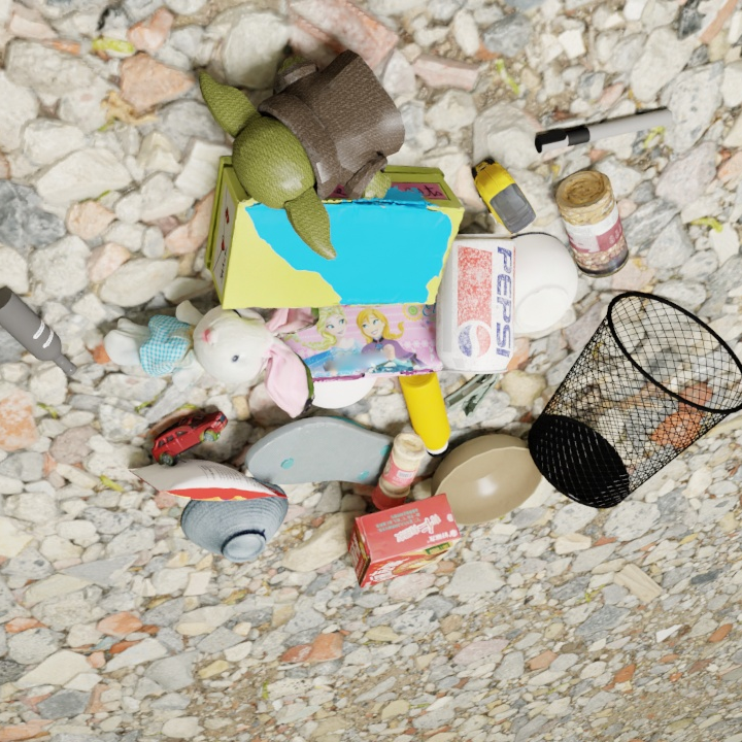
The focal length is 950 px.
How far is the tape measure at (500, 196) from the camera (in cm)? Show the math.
Edge pixels: (479, 162), (524, 228)
Real size across the view ~ 7.8 cm
Size in pixels = sqrt((524 - 479)**2 + (228 - 162)**2) = 80 px
Depth = focal length * real size / size in pixels = 950 * 7.8 / 80 = 92.6 cm
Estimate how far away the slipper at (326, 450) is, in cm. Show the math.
Edge pixels: (247, 451), (389, 451)
Real size across the view ~ 16.8 cm
Size in pixels = 389 - 247 = 142 px
Depth = focal length * real size / size in pixels = 950 * 16.8 / 142 = 112.4 cm
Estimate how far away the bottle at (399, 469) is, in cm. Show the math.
Edge pixels: (416, 434), (380, 510)
Real size across the view ~ 10.2 cm
Size in pixels = sqrt((416 - 380)**2 + (510 - 434)**2) = 84 px
Depth = focal length * real size / size in pixels = 950 * 10.2 / 84 = 115.4 cm
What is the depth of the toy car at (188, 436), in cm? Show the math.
Edge pixels: (150, 455), (224, 414)
Real size across the view ~ 9.3 cm
Size in pixels = sqrt((224 - 150)**2 + (455 - 414)**2) = 85 px
Depth = focal length * real size / size in pixels = 950 * 9.3 / 85 = 103.9 cm
